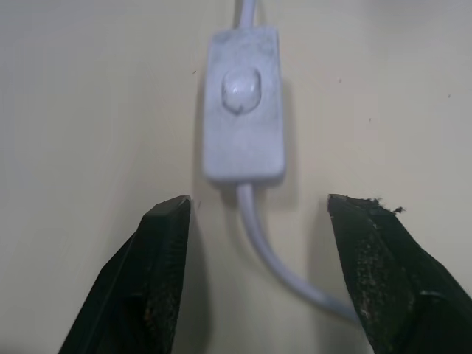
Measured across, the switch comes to 13 mm.
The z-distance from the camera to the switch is 92 mm.
